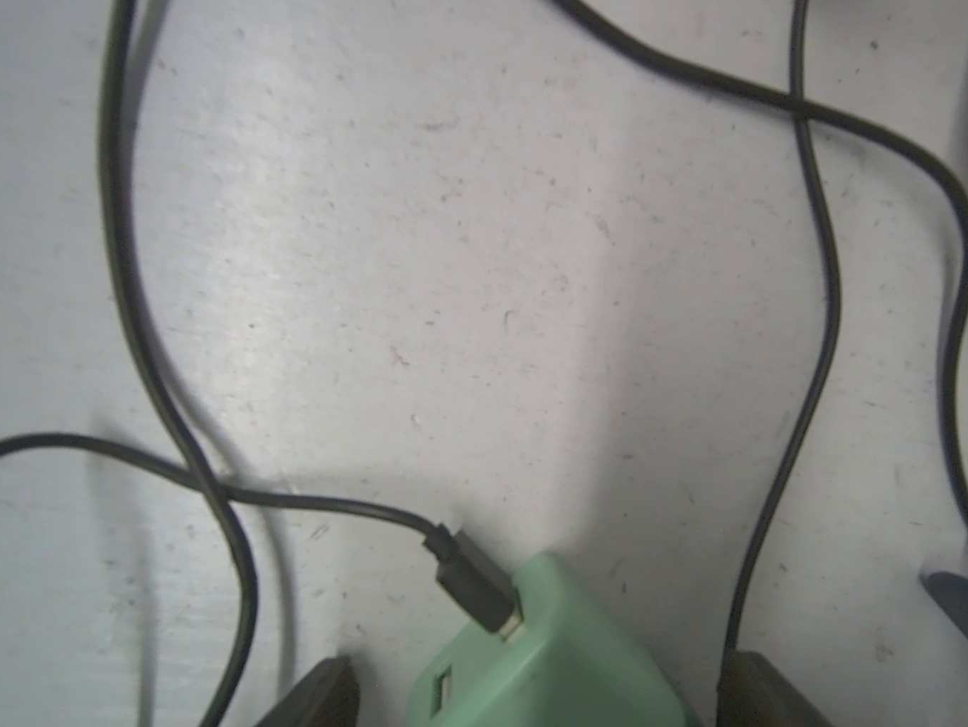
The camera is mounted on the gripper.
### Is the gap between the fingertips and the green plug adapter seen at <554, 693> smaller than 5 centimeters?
yes

